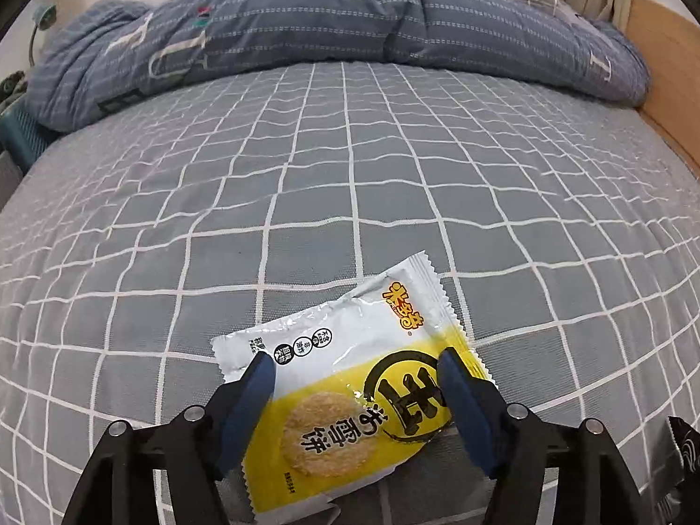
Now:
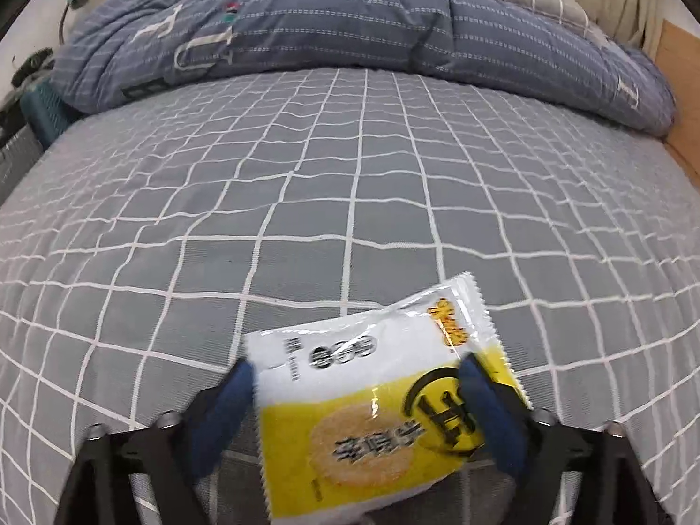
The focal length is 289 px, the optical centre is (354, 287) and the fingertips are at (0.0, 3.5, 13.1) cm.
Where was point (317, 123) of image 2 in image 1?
[302, 117]
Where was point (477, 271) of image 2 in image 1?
[479, 240]
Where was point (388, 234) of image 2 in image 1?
[391, 213]
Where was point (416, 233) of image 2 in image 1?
[417, 210]
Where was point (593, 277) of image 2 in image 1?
[585, 239]
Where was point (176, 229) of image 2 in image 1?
[177, 229]
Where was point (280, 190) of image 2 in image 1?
[278, 182]
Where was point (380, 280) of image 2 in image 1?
[391, 255]
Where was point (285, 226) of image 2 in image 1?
[289, 215]
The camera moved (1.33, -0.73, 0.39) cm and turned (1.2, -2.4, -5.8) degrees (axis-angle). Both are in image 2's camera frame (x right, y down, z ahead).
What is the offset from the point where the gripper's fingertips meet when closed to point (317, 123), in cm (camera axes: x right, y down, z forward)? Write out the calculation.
Same point in image 1: (302, 117)
Lens distortion: significant, but it mostly cancels in the depth
Without the rotation = (302, 117) rotated by (-1.2, 2.4, 5.8) degrees = (332, 122)
Shift in x = 332 - 317 = 15 px
Pixels from centre = 332 - 354 = -22 px
Depth = (focal length · move right - pixels from centre · move ahead) / shift = (289 · 1.33 - (-22) · 0.39) / 15 = (384.37 - (-8.58)) / 15 = 392.95 / 15 = 26.2 cm
Right of the camera ≈ -3.9 cm
Down from the camera ≈ -16.9 cm
From the fingertips = (right, down, depth) - fingertips = (-3.9, -16.9, 26.2) - (0.0, 3.5, 13.1) = (-3.9, -20.4, 13.1) cm
If I closed now, would that point be between the fingertips? no
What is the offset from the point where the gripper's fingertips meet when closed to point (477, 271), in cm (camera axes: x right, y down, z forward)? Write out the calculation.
Same point in image 1: (479, 240)
Lens distortion: too large to triangulate
Depth ≈ 14.6 cm
Right of the camera ≈ 6.6 cm
Down from the camera ≈ -0.9 cm
From the fingertips = (right, down, depth) - fingertips = (6.6, -0.9, 14.6) - (0.0, 3.5, 13.1) = (6.6, -4.4, 1.5) cm
If I closed now, would that point be between the fingertips? no
